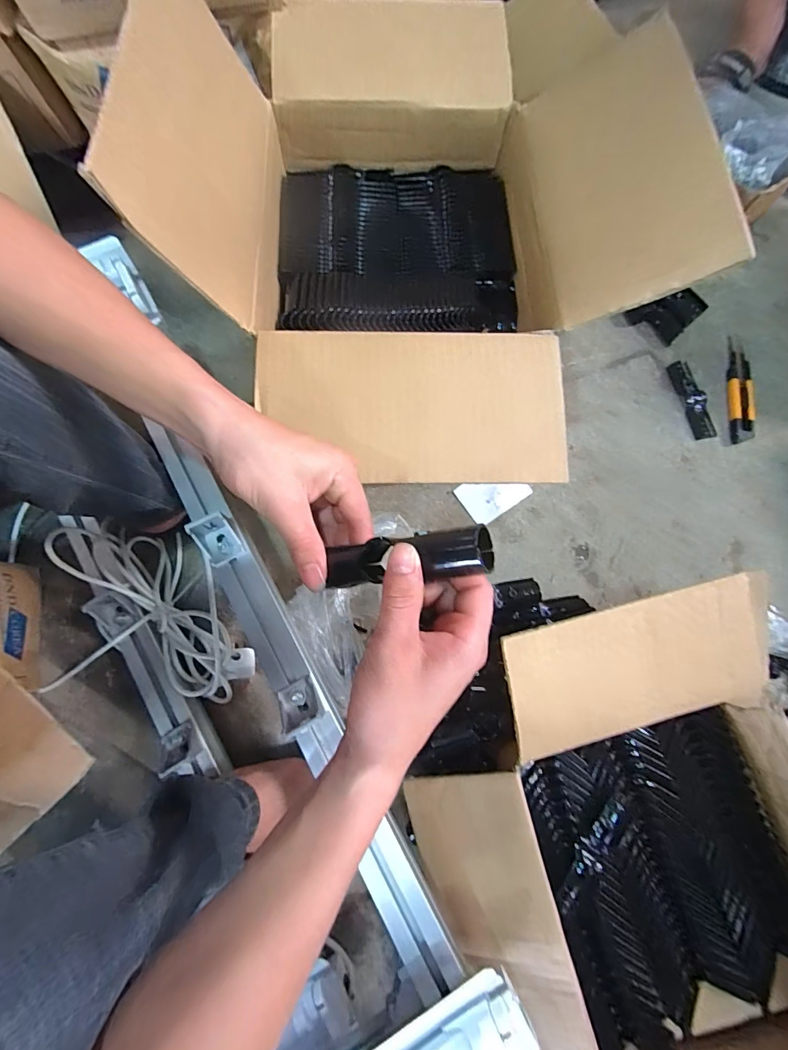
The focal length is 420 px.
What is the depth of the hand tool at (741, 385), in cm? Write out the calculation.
Edges: (730, 339), (738, 444)
Real size across the view ≈ 16.3 cm
Size in the image = sqrt((738 - 730)^2 + (444 - 339)^2) = 105 px
Distance from the camera = focal length * real size / size in the image = 420 * 16.3 / 105 = 65.2 cm
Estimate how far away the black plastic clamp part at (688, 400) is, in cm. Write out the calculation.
Edges: (676, 361), (710, 439)
Real size across the view ≈ 13.0 cm
Size in the image = sqrt((710 - 676)^2 + (439 - 361)^2) = 85 px
Distance from the camera = focal length * real size / size in the image = 420 * 13.0 / 85 = 64.2 cm
